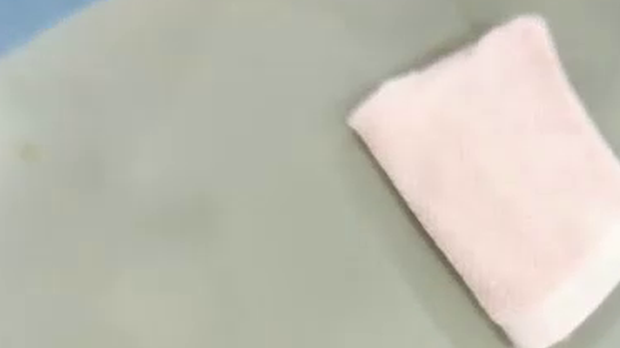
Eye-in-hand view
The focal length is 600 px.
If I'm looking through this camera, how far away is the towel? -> 50.1 cm
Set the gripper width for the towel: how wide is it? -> 24.8 cm
